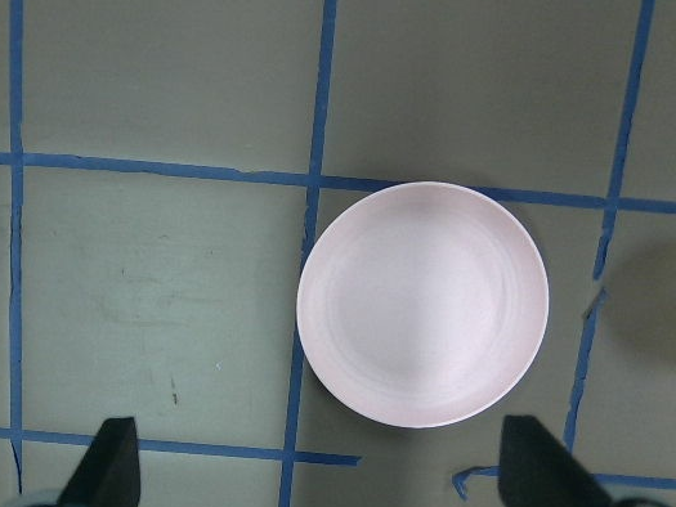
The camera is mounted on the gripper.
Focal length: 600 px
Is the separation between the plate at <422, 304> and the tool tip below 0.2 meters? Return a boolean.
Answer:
false
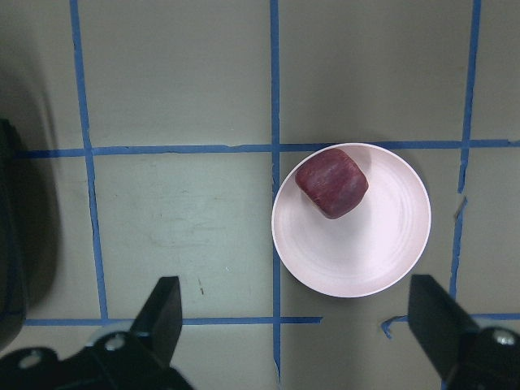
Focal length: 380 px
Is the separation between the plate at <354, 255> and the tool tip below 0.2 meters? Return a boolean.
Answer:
false
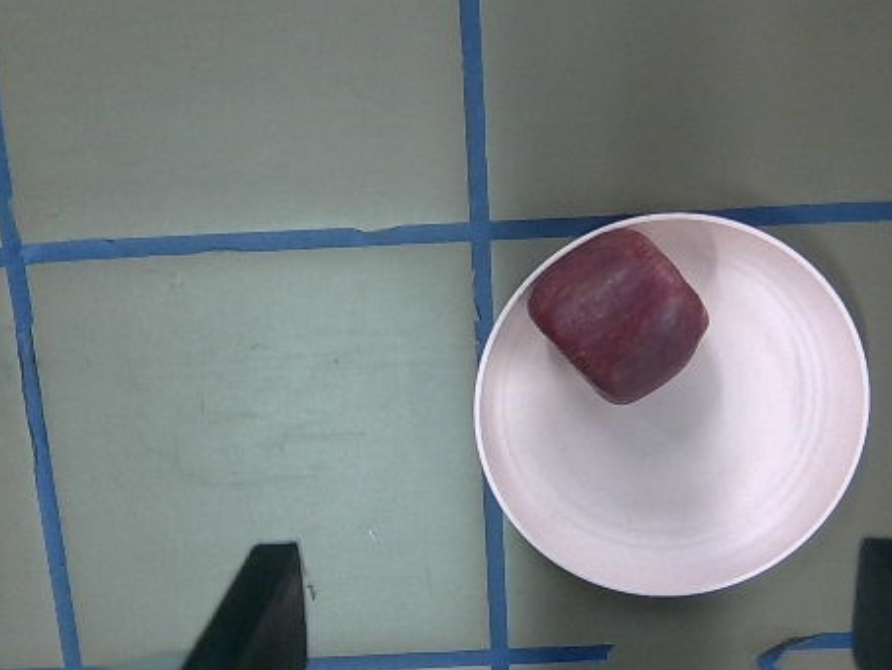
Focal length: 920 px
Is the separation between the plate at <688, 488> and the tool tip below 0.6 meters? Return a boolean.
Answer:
true
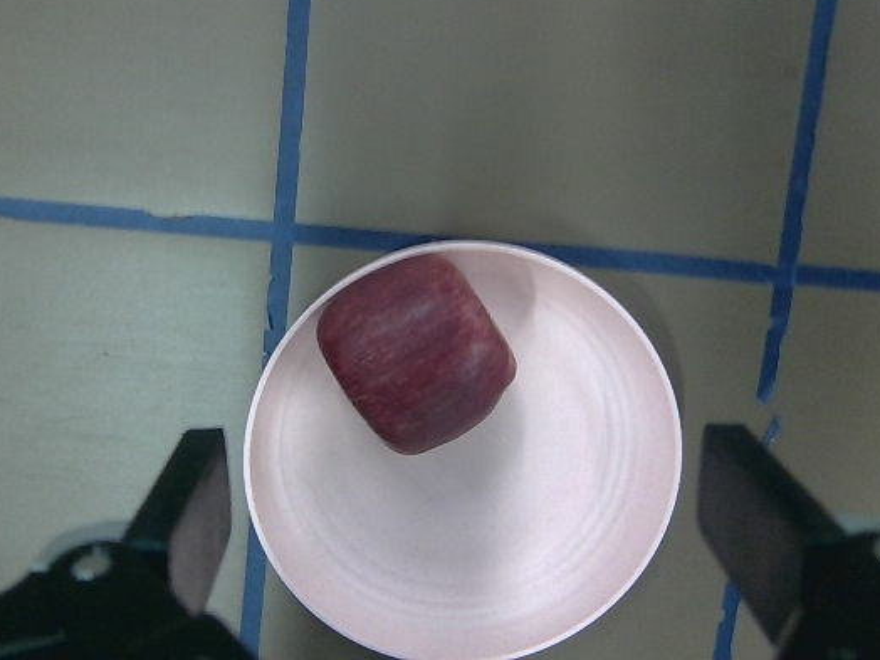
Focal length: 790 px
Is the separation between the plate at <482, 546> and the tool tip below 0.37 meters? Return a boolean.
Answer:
true
